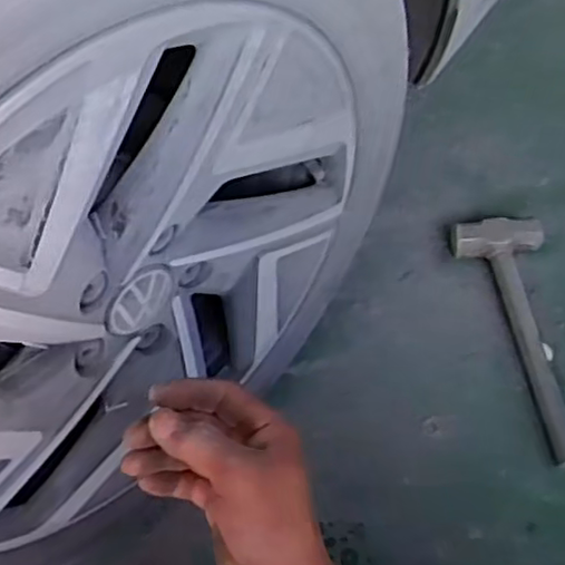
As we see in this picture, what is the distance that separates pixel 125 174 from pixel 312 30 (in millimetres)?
158

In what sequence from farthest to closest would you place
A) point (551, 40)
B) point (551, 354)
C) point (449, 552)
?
point (551, 40), point (551, 354), point (449, 552)

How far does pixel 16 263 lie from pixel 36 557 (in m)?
0.314

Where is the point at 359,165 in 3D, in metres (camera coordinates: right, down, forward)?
(0.071, -0.108, 0.670)

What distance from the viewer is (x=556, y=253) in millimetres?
909

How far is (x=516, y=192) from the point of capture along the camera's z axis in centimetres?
99.7

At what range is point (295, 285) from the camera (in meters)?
0.723

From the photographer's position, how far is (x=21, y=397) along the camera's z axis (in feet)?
1.659

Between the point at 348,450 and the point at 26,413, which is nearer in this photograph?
the point at 26,413

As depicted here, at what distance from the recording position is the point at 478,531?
0.742 metres

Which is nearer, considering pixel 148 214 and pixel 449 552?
pixel 148 214

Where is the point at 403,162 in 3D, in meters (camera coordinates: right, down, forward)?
(0.185, -0.183, 1.103)

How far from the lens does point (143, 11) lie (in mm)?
376

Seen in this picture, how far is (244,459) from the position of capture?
1.278 ft

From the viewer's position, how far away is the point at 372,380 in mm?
885

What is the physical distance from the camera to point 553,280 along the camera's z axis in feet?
3.031

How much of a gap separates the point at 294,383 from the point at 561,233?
0.391m

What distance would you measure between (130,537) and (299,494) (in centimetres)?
44.2

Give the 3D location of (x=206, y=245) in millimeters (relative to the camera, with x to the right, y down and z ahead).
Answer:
(-61, -30, 589)

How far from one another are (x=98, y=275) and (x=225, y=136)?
0.131 meters

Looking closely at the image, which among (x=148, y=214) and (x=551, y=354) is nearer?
(x=148, y=214)

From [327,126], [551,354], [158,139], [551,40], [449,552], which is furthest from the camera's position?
[551,40]

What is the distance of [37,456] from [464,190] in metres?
0.727
